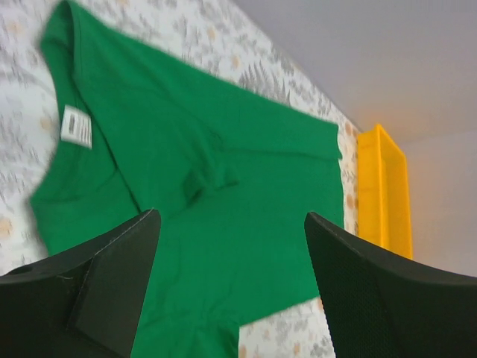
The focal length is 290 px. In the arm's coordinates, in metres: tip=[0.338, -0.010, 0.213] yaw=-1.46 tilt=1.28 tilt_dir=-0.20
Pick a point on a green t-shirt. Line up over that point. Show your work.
Green t-shirt: at (234, 165)
Going straight down, the gripper lands at: (87, 236)
Gap right in the image ≈ 0.190 m
Gap up in the image ≈ 0.114 m
Image right, in the arm's axes = (cos(yaw), sin(yaw)) = (cos(-1.46), sin(-1.46)) = (0.111, -0.994)
Image up, in the arm's axes = (-sin(yaw), cos(yaw)) = (0.994, 0.111)
Move = gap right × image right + gap up × image up = 0.190 × (0.111, -0.994) + 0.114 × (0.994, 0.111) = (0.134, -0.176) m
Target = tip + move = (0.338, -0.010) + (0.134, -0.176) = (0.472, -0.186) m
Length of the move = √(0.134² + (-0.176)²) = 0.221 m
Lined up before the move (within 0.02 m)? 0.221 ≥ 0.02, so no
